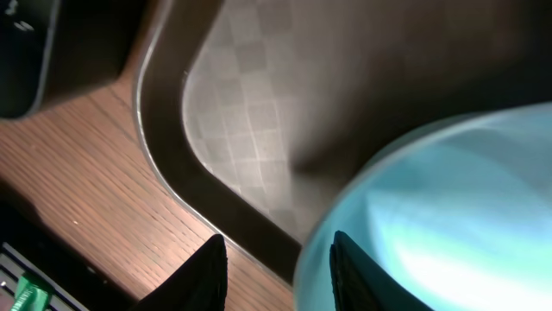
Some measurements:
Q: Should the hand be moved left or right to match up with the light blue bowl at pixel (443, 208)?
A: Right.
